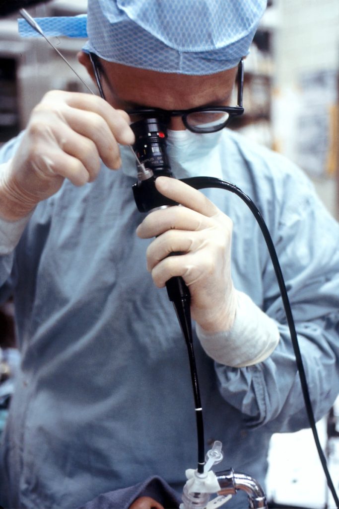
The distance between the lens and the sleeve cuff at (242,336) is 68.6 cm.
The eyeglasses at (187,115) lies at a distance from the sleeve cuff at (242,336) of about 21.6 cm.
From the latex glove at (196,250) to the metal probe at (77,74) it is 18.6 cm.
The camera sees the latex glove at (196,250) at a depth of 64.8 cm.
Of the pair pixel (306,309) and the black flexible cable at (186,326), the one farther out is pixel (306,309).
The distance from the camera to the metal probe at (77,74) is 61.0 cm.
From where the picture was taken, the surgical face mask at (185,154) is about 69.9 cm away.
